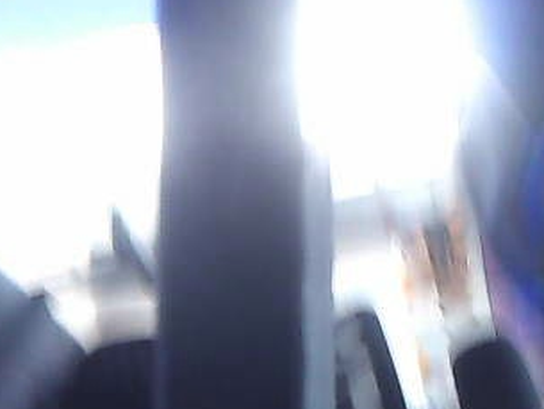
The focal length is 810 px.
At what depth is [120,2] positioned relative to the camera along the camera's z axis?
55.4 cm

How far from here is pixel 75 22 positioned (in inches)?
22.06

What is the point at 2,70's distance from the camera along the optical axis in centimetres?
57.7

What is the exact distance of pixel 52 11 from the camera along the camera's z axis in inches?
21.89
